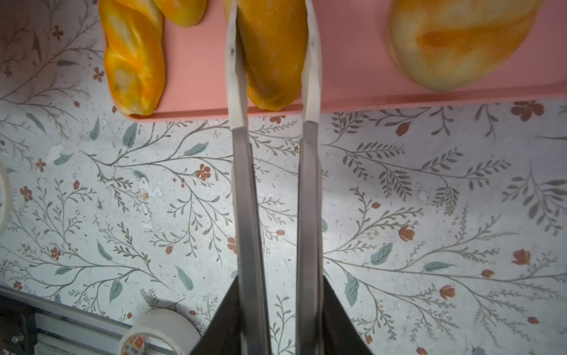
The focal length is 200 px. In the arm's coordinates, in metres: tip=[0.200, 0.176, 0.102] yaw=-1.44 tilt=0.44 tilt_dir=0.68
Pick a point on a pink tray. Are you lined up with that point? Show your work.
Pink tray: at (353, 77)
Going straight down, the gripper lands at: (279, 285)
Offset right in the picture ≈ 0.039 m
Offset up in the picture ≈ 0.114 m
Picture right, in the arm's axes = (cos(yaw), sin(yaw)) = (cos(-1.44), sin(-1.44)) = (0.130, -0.991)
Picture up, in the arm's axes = (-sin(yaw), cos(yaw)) = (0.991, 0.130)
Move = offset right × picture right + offset up × picture up = 0.039 × (0.130, -0.991) + 0.114 × (0.991, 0.130) = (0.118, -0.024) m
New position = tip + move = (0.200, 0.176) + (0.118, -0.024) = (0.318, 0.152) m
Distance to move = √(0.118² + (-0.024)²) = 0.120 m
Lined up (within 0.02 m)? 0.120 ≥ 0.02, so no
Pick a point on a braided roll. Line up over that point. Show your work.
Braided roll: at (135, 61)
Going straight down, the gripper lands at: (279, 285)
Offset right in the picture ≈ -0.135 m
Offset up in the picture ≈ 0.129 m
Picture right, in the arm's axes = (cos(yaw), sin(yaw)) = (cos(-1.44), sin(-1.44)) = (0.130, -0.991)
Picture up, in the arm's axes = (-sin(yaw), cos(yaw)) = (0.991, 0.130)
Move = offset right × picture right + offset up × picture up = -0.135 × (0.130, -0.991) + 0.129 × (0.991, 0.130) = (0.110, 0.151) m
New position = tip + move = (0.200, 0.176) + (0.110, 0.151) = (0.310, 0.327) m
Distance to move = √(0.110² + 0.151²) = 0.187 m
Lined up before the move (within 0.02 m)? 0.187 ≥ 0.02, so no
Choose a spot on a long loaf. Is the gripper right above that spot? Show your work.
Long loaf: at (273, 55)
Going straight down, the gripper lands at: (279, 285)
Offset right in the picture ≈ -0.008 m
Offset up in the picture ≈ 0.107 m
Picture right, in the arm's axes = (cos(yaw), sin(yaw)) = (cos(-1.44), sin(-1.44)) = (0.130, -0.991)
Picture up, in the arm's axes = (-sin(yaw), cos(yaw)) = (0.991, 0.130)
Move = offset right × picture right + offset up × picture up = -0.008 × (0.130, -0.991) + 0.107 × (0.991, 0.130) = (0.105, 0.022) m
New position = tip + move = (0.200, 0.176) + (0.105, 0.022) = (0.305, 0.198) m
Distance to move = √(0.105² + 0.022²) = 0.107 m
Lined up (within 0.02 m)? 0.107 ≥ 0.02, so no
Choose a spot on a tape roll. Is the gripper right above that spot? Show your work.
Tape roll: at (156, 335)
Going straight down, the gripper lands at: (279, 285)
Offset right in the picture ≈ -0.142 m
Offset up in the picture ≈ -0.112 m
Picture right, in the arm's axes = (cos(yaw), sin(yaw)) = (cos(-1.44), sin(-1.44)) = (0.130, -0.991)
Picture up, in the arm's axes = (-sin(yaw), cos(yaw)) = (0.991, 0.130)
Move = offset right × picture right + offset up × picture up = -0.142 × (0.130, -0.991) + (-0.112) × (0.991, 0.130) = (-0.129, 0.126) m
New position = tip + move = (0.200, 0.176) + (-0.129, 0.126) = (0.071, 0.302) m
Distance to move = √((-0.129)² + 0.126²) = 0.180 m
Lined up (within 0.02 m)? 0.180 ≥ 0.02, so no
